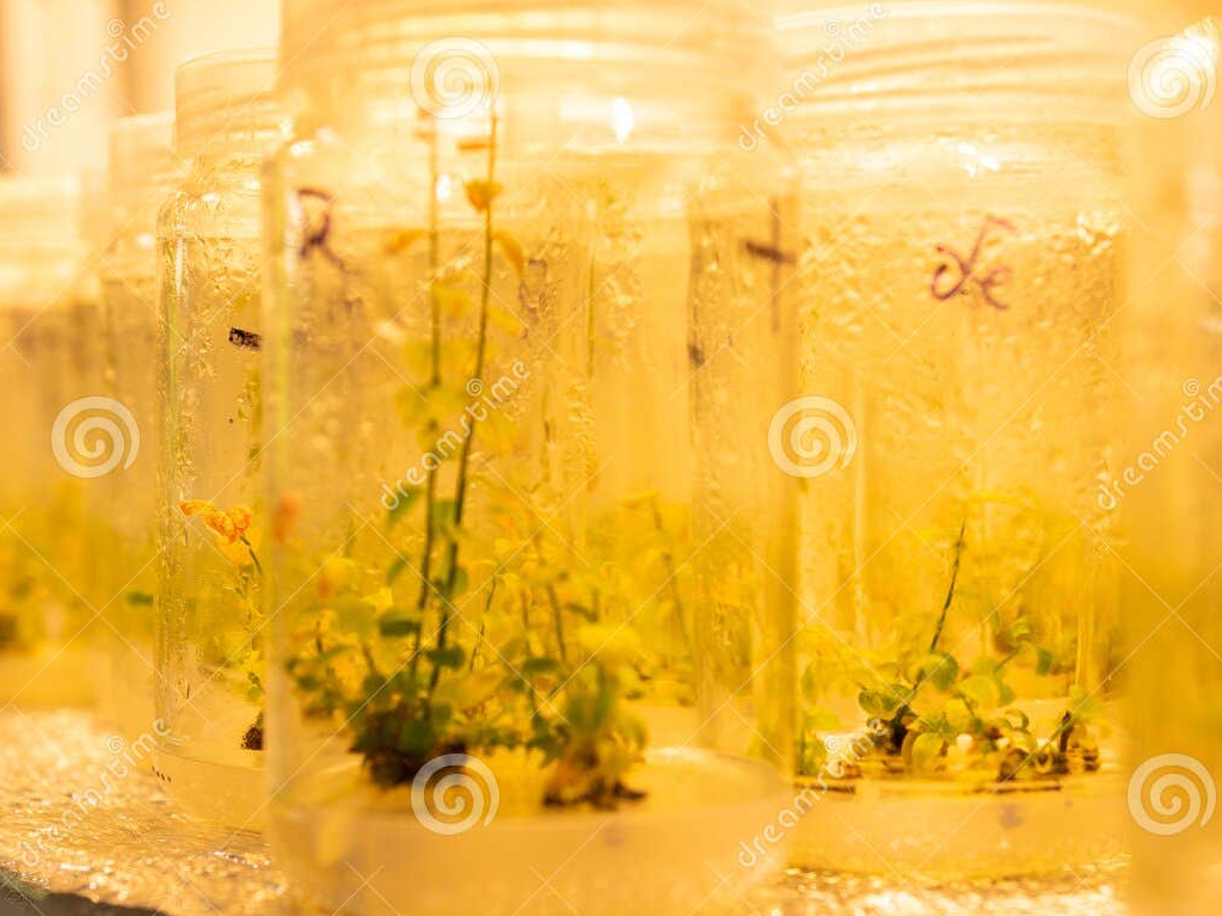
the blurred background jar at (x=959, y=431) actual length	13.9 centimetres
the tissue culture plantlet at (x=486, y=554) physical width	5.4 centimetres
point-to-point distance the clear plastic lid at (x=956, y=59)–the tissue culture plantlet at (x=486, y=554)	11.8 centimetres
distance camera to the clear plastic lid at (x=956, y=59)	40.4 centimetres
real length of the tissue culture plantlet at (x=486, y=554)	9.9 centimetres
